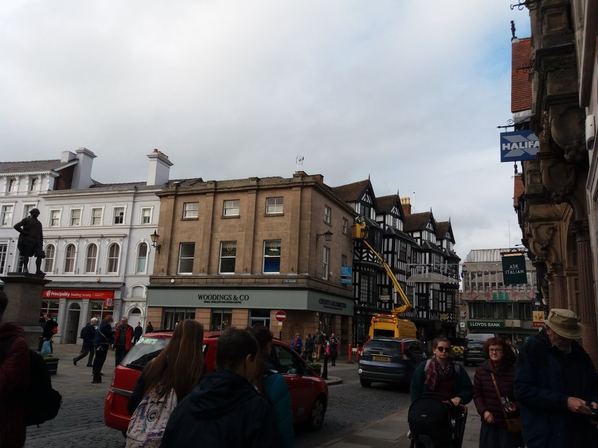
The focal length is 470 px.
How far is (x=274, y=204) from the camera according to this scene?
32.3 meters

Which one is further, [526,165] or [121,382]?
[526,165]

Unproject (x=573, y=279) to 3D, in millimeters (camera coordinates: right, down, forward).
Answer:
(8279, 1684, 14273)

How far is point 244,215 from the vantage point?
107 ft

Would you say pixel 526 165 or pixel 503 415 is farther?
pixel 526 165

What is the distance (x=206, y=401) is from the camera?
2.28 meters

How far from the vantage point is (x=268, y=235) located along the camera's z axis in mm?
31672

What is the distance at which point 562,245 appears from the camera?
49.6ft

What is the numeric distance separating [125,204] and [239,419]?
121 feet

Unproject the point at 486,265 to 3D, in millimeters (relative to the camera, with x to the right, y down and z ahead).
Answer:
(28867, 6380, 73000)

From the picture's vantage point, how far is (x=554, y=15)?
30.7 ft

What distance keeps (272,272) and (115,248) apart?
528 inches

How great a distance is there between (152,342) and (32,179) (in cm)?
3880

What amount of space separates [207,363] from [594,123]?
6.62 metres

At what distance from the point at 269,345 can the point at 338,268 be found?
99.6ft

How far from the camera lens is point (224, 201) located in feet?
110

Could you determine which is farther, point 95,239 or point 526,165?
point 95,239

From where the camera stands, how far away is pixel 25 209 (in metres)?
39.2

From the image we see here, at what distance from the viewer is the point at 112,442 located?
7371mm

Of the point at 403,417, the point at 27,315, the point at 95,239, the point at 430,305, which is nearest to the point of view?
the point at 403,417

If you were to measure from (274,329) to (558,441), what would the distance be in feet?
88.3

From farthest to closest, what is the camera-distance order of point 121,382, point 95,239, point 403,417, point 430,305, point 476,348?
point 430,305
point 95,239
point 476,348
point 403,417
point 121,382

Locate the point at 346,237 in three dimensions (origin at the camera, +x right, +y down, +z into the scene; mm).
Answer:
(3683, 1062, 36969)
